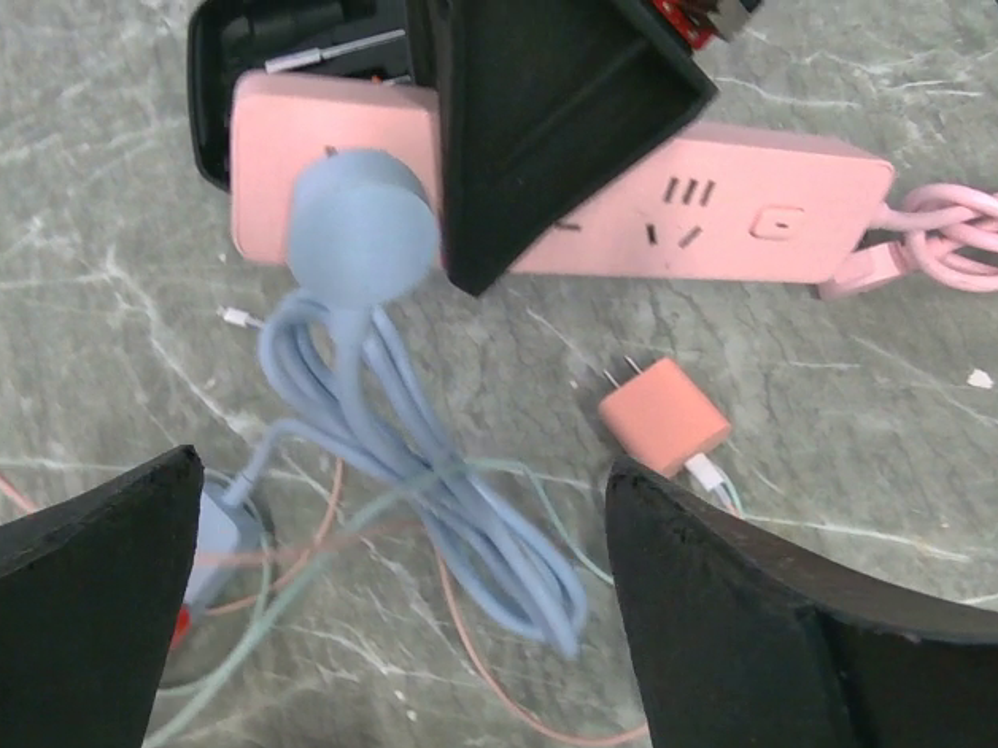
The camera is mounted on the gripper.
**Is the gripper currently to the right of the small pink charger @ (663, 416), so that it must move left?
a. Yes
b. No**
b. No

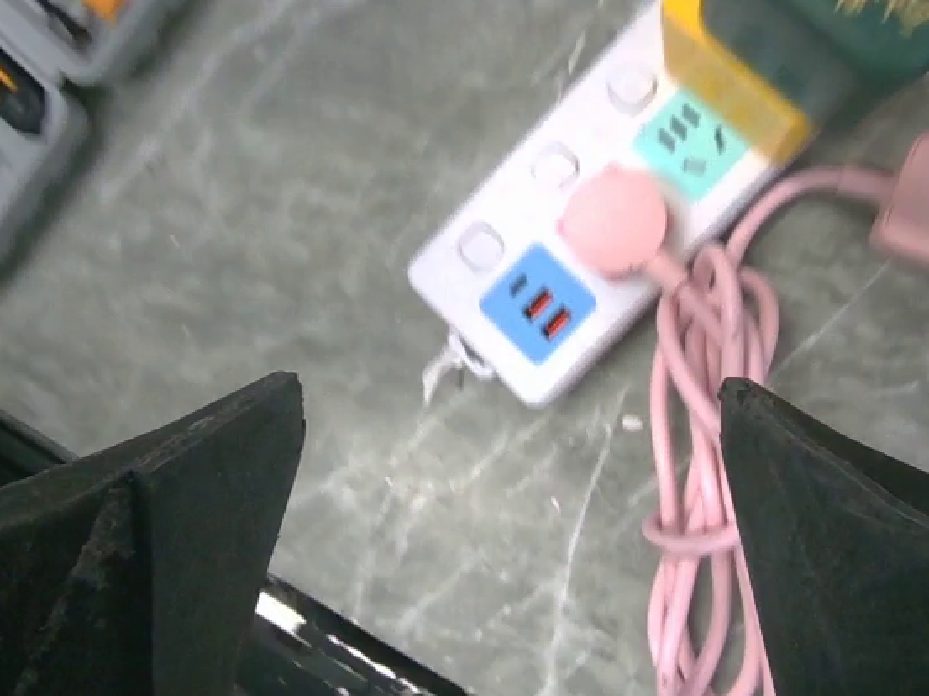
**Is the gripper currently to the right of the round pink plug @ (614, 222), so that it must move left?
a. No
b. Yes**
a. No

